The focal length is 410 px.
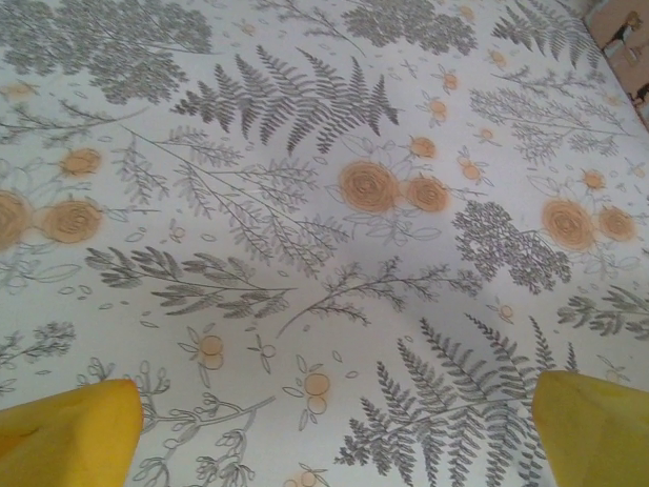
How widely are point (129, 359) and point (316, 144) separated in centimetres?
17.1

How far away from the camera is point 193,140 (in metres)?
0.26

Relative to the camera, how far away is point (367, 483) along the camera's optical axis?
19.5 cm

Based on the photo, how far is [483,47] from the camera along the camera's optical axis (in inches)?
14.05

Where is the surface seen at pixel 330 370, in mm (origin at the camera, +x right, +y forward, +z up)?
(3, 215, -67)

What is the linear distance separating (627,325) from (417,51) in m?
0.26

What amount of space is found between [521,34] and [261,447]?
405mm

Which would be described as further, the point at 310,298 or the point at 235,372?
the point at 310,298

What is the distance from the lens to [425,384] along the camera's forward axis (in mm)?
221

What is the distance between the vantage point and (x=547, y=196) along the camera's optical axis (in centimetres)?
29.6

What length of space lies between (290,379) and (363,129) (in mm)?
177

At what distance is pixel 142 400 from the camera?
19.4 cm

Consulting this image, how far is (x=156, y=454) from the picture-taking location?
185 millimetres

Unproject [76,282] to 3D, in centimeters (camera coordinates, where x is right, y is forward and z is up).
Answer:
(-12.9, 21.2, -2.0)

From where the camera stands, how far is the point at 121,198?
236 millimetres

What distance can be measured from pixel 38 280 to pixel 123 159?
0.273 feet

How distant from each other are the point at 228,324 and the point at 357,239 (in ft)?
0.30

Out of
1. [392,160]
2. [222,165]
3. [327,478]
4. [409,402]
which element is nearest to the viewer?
[327,478]

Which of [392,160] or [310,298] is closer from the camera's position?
[310,298]

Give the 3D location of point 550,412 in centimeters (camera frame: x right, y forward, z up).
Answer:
(4.9, 8.7, -3.7)

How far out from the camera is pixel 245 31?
1.026 ft

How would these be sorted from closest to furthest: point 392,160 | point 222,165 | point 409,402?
1. point 409,402
2. point 222,165
3. point 392,160

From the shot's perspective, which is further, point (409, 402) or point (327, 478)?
point (409, 402)
